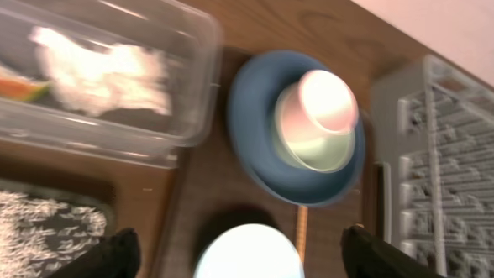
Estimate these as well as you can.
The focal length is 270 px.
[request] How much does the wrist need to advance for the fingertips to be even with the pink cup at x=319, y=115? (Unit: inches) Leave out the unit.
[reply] 9.1
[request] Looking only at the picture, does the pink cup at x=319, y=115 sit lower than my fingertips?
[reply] no
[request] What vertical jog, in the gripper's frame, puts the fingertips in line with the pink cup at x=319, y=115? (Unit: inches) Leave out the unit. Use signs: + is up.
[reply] -1.5
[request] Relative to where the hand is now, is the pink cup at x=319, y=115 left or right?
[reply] right
